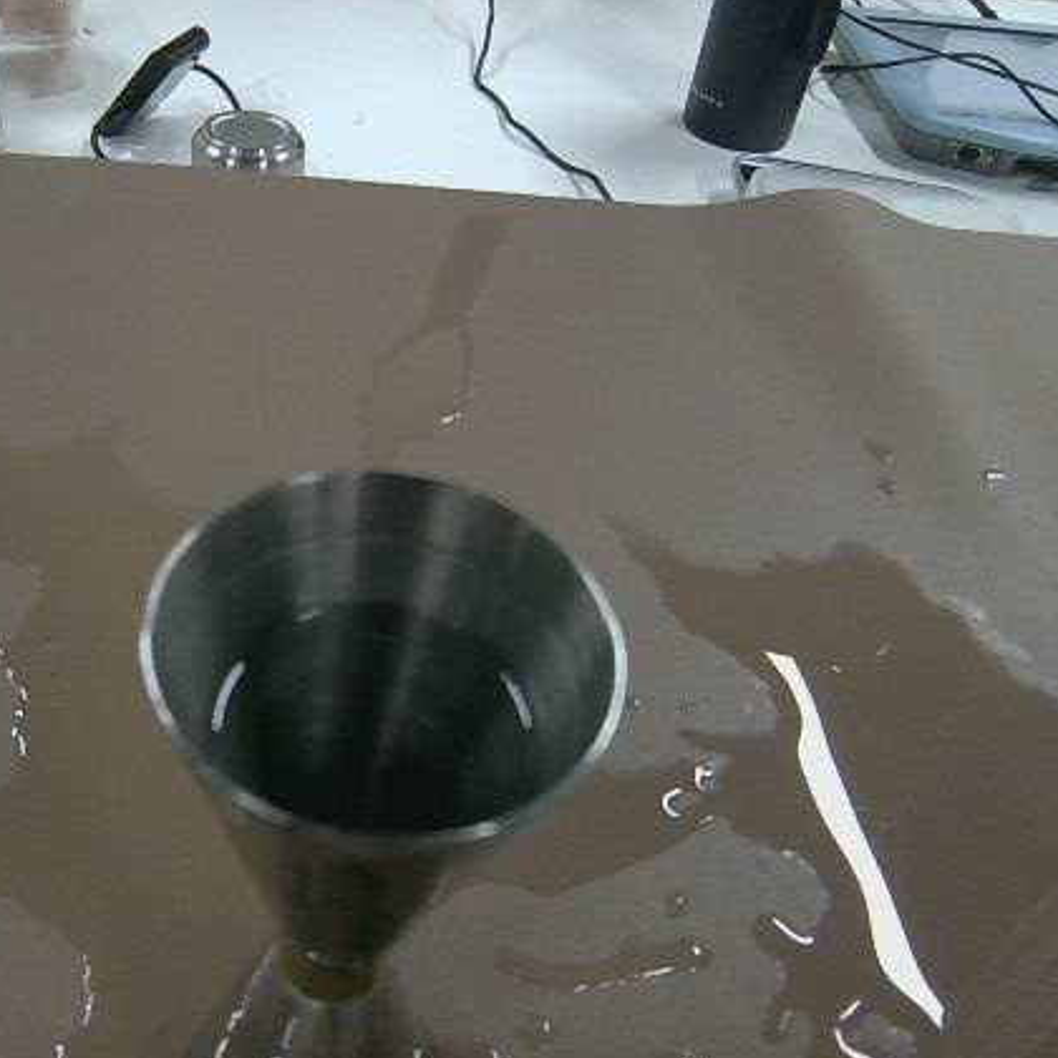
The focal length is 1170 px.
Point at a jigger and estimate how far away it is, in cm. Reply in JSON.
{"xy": [386, 666], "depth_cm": 13.8}
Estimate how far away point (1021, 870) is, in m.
0.236
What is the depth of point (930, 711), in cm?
26.6
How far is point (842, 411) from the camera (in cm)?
35.3
